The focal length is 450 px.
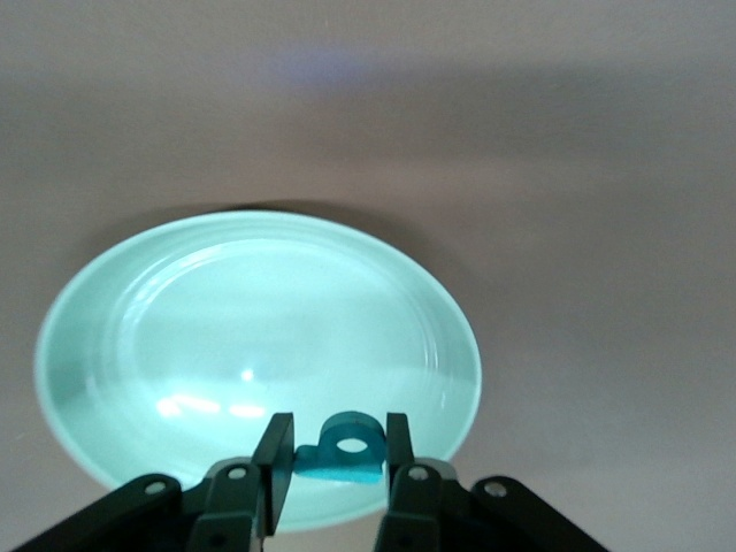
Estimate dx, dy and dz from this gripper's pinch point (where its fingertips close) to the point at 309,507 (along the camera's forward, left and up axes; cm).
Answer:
(9.6, 2.5, -7.5)

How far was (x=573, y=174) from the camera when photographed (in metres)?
0.187

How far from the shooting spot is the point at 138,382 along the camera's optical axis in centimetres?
21.7

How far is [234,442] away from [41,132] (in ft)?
0.570

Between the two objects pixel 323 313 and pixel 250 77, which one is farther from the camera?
pixel 323 313

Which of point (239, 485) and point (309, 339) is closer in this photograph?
point (239, 485)

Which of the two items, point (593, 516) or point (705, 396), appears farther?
point (593, 516)

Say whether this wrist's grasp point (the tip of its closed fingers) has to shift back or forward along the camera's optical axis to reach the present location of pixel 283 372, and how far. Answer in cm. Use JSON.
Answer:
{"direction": "forward", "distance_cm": 6.2}

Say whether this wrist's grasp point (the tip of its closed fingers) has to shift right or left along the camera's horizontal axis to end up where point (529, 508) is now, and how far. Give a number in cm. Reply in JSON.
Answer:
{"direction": "right", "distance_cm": 4.7}

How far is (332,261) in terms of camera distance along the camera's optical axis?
193 mm

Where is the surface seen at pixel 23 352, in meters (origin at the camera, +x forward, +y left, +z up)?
(0.211, 0.166, -0.036)

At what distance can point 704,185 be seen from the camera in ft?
0.638

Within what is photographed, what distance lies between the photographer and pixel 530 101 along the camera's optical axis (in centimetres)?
17.0

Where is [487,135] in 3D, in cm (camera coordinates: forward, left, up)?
(17.6, -4.6, 5.7)

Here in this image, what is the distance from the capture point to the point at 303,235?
18.1 cm

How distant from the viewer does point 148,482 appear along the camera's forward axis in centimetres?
11.0

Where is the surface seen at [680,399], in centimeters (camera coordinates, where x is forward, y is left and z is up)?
(26.6, -18.7, -7.4)

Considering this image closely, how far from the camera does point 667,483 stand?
310mm

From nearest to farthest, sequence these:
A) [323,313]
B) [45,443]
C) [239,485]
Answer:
[239,485], [323,313], [45,443]

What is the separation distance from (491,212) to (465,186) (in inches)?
0.69

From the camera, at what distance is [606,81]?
0.169 m

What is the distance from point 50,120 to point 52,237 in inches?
1.93

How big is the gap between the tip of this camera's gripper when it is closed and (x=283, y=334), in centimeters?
6.7

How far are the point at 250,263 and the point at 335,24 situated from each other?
9.9cm

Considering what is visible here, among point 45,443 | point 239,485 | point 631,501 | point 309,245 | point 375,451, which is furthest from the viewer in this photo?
point 631,501

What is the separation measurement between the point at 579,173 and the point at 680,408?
0.596 feet
